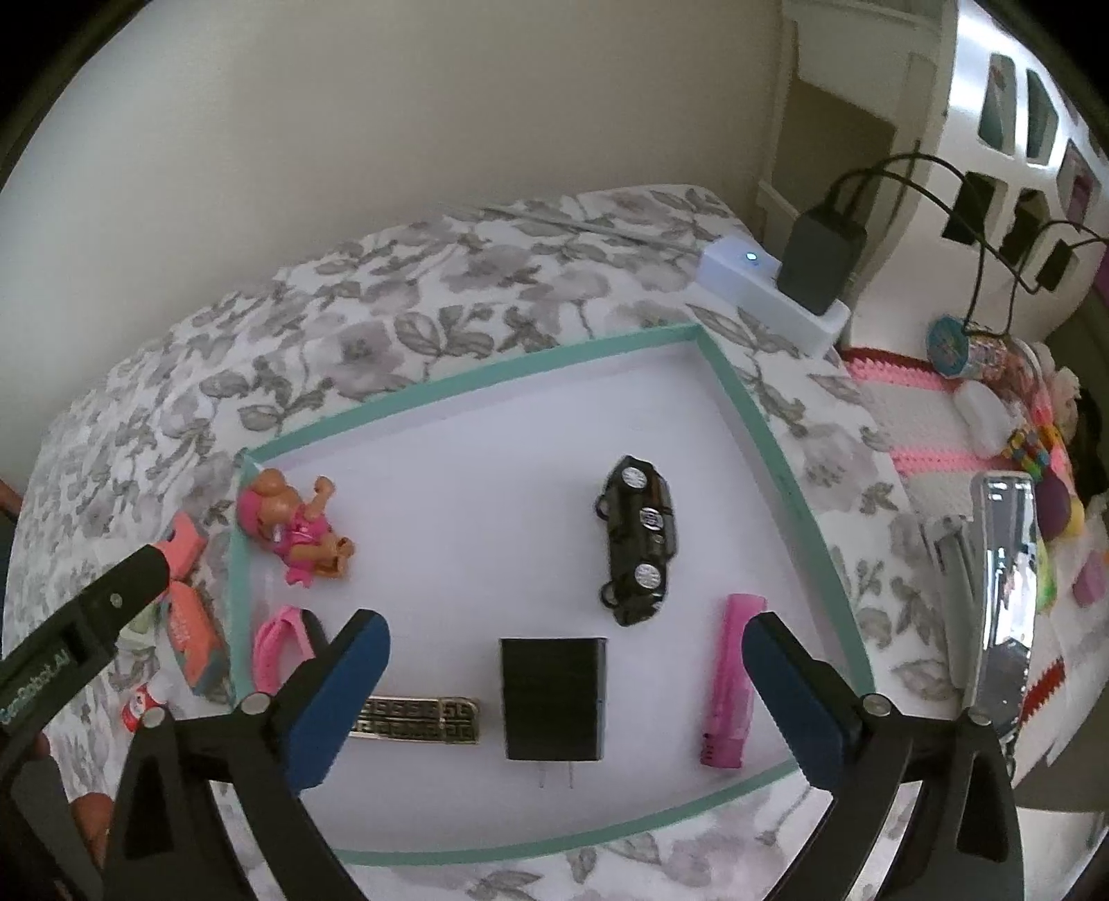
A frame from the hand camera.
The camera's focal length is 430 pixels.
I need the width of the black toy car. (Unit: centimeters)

The estimated width of the black toy car is 3.1 centimetres.

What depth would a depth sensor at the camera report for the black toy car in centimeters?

The estimated depth of the black toy car from the camera is 17.2 centimetres.

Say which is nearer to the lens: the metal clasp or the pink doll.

Comparing how far the metal clasp and the pink doll are from the camera, the nearer is the metal clasp.

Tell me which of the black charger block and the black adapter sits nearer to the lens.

Comparing the black charger block and the black adapter, the smaller distance from the camera belongs to the black charger block.

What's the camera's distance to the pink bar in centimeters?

The depth at the pink bar is 16.2 centimetres.

